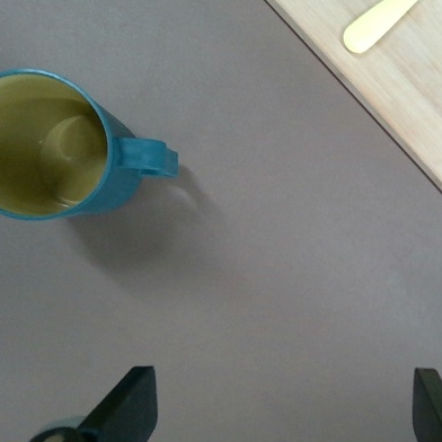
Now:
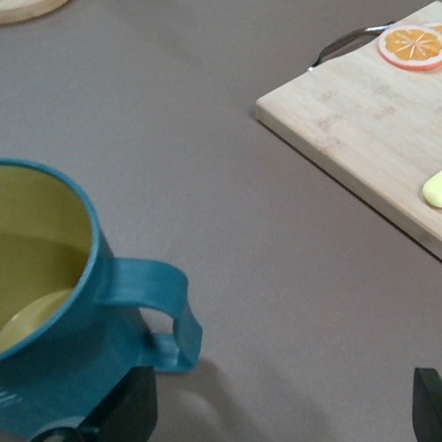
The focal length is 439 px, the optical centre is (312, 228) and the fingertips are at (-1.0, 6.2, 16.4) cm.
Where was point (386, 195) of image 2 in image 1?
[313, 38]
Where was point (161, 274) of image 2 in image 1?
[152, 148]
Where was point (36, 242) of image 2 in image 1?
[52, 99]
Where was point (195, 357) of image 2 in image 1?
[175, 172]
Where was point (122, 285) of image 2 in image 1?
[130, 158]
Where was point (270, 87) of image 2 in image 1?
out of view
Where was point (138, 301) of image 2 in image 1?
[141, 167]
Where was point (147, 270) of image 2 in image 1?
[143, 147]
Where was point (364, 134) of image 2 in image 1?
out of view
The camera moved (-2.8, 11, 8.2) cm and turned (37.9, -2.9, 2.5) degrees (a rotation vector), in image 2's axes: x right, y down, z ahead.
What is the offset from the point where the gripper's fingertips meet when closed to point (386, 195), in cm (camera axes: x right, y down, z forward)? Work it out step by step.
In image 1: (313, 38)
Lens distortion: small
Corrected for the turn = (313, 38) rotated by (-37.9, 2.9, -2.5) degrees = (334, 341)
Disparity in y = 341 - 195 = 146 px
Pixels from centre = 341 - 228 = 113 px
Depth = (focal length * move down - pixels from centre * move ahead) / disparity = (439 * 11 - 113 * 8.2) / 146 = (4829 - 926.6) / 146 = 3902.4 / 146 = 26.7 cm
Right of the camera = (x - centre x) * depth / focal length = (386 - 312) * 26.7 / 439 = 4.5 cm
Down from the camera = (y - centre y) * depth / focal length = (195 - 228) * 26.7 / 439 = -2.0 cm
Offset = (right, down, depth) - fingertips = (4.5, -2.0, 26.7) - (-1.0, 6.2, 16.4) = (5.5, -8.2, 10.3) cm
Between the fingers? no
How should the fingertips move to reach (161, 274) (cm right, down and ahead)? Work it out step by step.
In image 1: (152, 148)
Lens distortion: small
Corrected for the turn = (152, 148) rotated by (-37.9, 2.9, -2.5) degrees = (164, 464)
Disparity in y = 464 - 274 = 190 px
Pixels from centre = 464 - 228 = 236 px
Depth = (focal length * move down - pixels from centre * move ahead) / disparity = (439 * 11 - 236 * 8.2) / 190 = (4829 - 1935.2) / 190 = 2893.8 / 190 = 15.2 cm
Right of the camera = (x - centre x) * depth / focal length = (161 - 312) * 15.2 / 439 = -5.2 cm
Down from the camera = (y - centre y) * depth / focal length = (274 - 228) * 15.2 / 439 = 1.6 cm
Offset = (right, down, depth) - fingertips = (-5.2, 1.6, 15.2) - (-1.0, 6.2, 16.4) = (-4.2, -4.6, -1.2) cm
Between the fingers? no
